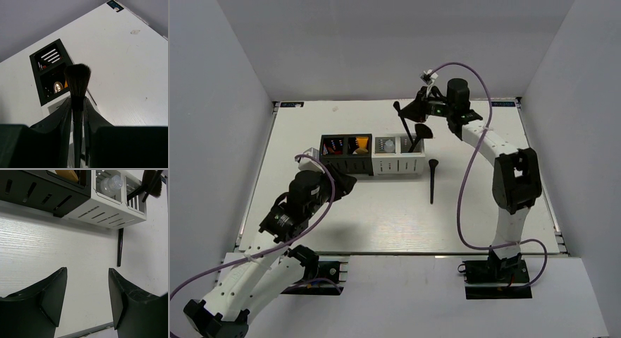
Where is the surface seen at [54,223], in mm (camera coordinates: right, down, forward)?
(-73, -77, 349)

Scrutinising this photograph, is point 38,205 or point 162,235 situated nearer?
point 38,205

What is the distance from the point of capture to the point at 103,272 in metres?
0.426

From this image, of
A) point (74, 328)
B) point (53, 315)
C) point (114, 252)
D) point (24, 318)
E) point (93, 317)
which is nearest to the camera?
point (24, 318)

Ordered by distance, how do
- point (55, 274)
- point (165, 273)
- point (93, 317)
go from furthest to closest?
1. point (165, 273)
2. point (93, 317)
3. point (55, 274)

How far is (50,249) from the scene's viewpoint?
1.107ft

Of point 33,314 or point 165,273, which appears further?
point 165,273

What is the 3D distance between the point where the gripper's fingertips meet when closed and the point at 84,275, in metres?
0.239

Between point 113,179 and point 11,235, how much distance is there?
9.43 inches

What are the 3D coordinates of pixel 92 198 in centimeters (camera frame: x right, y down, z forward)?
(1.6, -10.3, 25.6)

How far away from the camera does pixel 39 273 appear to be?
31.7cm

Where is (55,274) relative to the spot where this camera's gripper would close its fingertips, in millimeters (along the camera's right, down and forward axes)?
(-29, 0, -26)

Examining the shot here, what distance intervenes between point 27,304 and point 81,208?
0.864 feet

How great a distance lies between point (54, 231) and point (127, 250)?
0.285 metres

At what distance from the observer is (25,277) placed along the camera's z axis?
30.0 centimetres

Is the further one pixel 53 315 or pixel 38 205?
pixel 38 205

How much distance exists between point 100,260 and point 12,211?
10.36 inches

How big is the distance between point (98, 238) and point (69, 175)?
0.702 feet

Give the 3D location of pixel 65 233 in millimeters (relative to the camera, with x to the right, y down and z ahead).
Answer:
(-47, -53, 363)

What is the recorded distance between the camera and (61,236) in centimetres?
35.6

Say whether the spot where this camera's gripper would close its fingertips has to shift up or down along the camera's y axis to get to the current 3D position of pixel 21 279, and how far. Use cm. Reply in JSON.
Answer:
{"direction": "down", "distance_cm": 3.5}

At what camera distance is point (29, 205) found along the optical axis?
294 millimetres

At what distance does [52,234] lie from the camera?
0.343 metres

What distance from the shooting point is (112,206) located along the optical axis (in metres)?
0.285

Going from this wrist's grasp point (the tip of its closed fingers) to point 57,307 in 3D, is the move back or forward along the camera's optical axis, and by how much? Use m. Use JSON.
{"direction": "back", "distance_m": 0.036}

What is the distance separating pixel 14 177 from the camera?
20.2 centimetres

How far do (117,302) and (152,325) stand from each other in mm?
48
